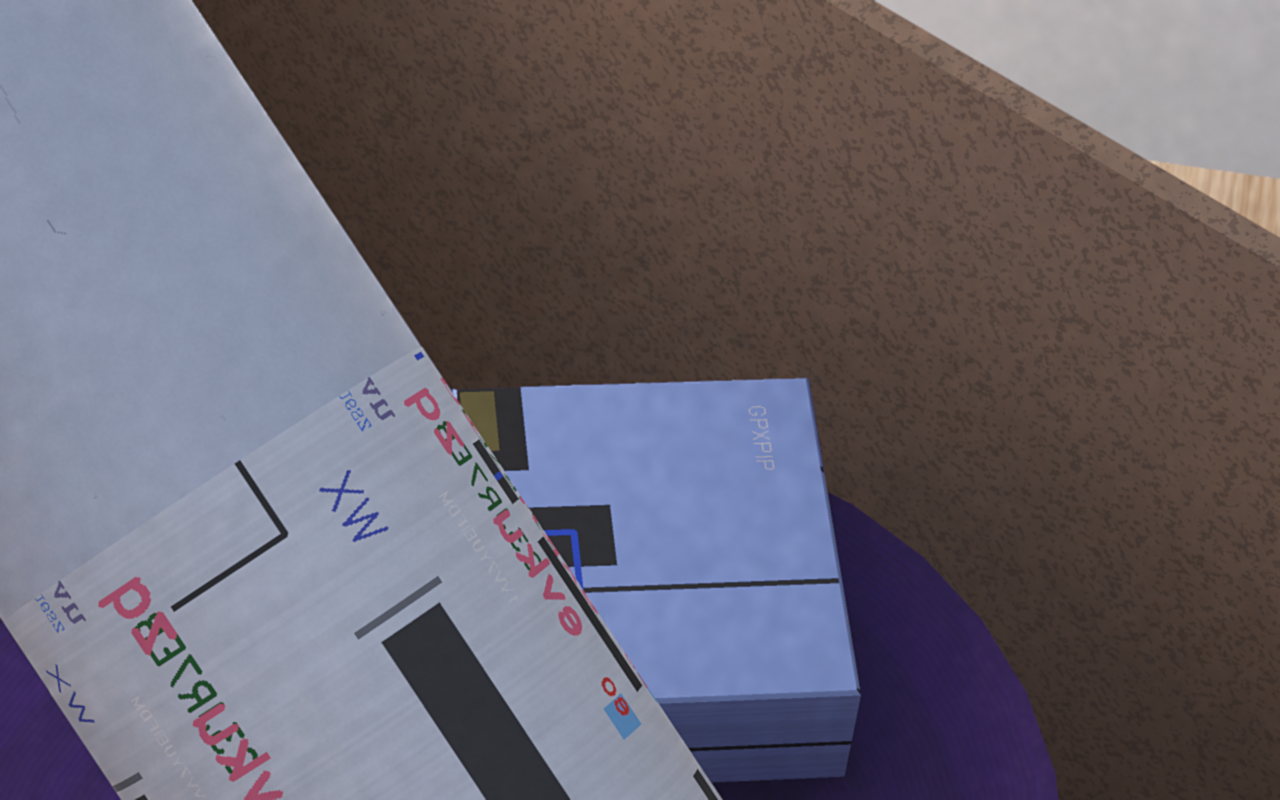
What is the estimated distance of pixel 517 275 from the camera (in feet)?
3.11

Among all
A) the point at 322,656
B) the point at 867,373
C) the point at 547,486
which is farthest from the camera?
the point at 867,373

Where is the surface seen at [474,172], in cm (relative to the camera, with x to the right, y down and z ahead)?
(-4.1, -5.6, 93.3)

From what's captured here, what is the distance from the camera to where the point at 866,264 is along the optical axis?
84.4 cm

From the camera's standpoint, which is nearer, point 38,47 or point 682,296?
point 38,47

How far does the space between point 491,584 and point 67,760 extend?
189 mm

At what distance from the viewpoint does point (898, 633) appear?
2.600 ft

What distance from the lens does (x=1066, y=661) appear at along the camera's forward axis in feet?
2.91

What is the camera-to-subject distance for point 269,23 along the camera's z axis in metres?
0.96

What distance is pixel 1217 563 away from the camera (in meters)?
0.82

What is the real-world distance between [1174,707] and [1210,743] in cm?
1.2

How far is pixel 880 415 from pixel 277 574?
276 mm

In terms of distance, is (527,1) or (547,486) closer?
(547,486)

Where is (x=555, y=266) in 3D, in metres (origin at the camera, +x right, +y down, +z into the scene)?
(-0.021, -0.033, 0.934)

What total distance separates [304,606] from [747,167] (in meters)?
0.25

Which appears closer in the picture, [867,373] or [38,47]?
[38,47]

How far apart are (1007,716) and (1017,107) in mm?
124

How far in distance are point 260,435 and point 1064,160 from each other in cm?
21.5

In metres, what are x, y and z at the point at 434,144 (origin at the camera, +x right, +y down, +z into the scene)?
(-0.051, -0.063, 0.938)

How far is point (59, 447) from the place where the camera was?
62.9 centimetres

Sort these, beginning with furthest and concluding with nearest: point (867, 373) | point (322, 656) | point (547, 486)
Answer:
1. point (867, 373)
2. point (547, 486)
3. point (322, 656)

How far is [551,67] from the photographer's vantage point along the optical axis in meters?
0.88

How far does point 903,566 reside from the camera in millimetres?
800
